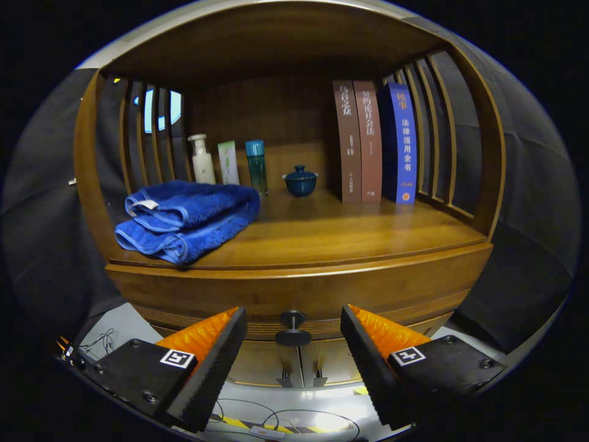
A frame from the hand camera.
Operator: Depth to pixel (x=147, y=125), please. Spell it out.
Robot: twenty-seven centimetres
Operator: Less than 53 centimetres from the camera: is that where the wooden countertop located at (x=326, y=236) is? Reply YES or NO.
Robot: YES
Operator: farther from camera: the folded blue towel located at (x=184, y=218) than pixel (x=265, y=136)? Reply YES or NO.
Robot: NO
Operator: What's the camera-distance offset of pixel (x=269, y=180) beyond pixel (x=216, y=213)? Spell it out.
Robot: twenty-six centimetres
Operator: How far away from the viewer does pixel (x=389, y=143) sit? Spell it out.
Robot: thirty-one centimetres
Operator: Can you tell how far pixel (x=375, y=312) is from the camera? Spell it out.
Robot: eighteen centimetres
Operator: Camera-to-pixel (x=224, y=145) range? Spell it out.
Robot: thirty-eight centimetres
